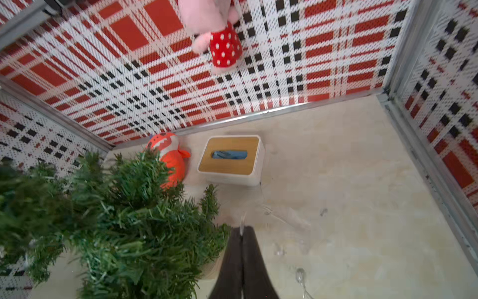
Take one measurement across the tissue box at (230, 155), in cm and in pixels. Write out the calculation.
Real size ≈ 13.4 cm
Edge pixels: (228, 183), (233, 135)
Apparent size = √((233 - 228)² + (183 - 135)²) = 48 px
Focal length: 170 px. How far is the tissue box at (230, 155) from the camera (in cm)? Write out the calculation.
Depth = focal length · real size / apparent size = 170 · 13.4 / 48 = 47.5 cm
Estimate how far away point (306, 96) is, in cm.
58.2
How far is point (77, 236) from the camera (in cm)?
17.9
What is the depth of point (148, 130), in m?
0.79
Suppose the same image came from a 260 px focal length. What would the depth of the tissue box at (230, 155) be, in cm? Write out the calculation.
Depth = focal length · real size / apparent size = 260 · 13.4 / 48 = 72.6 cm
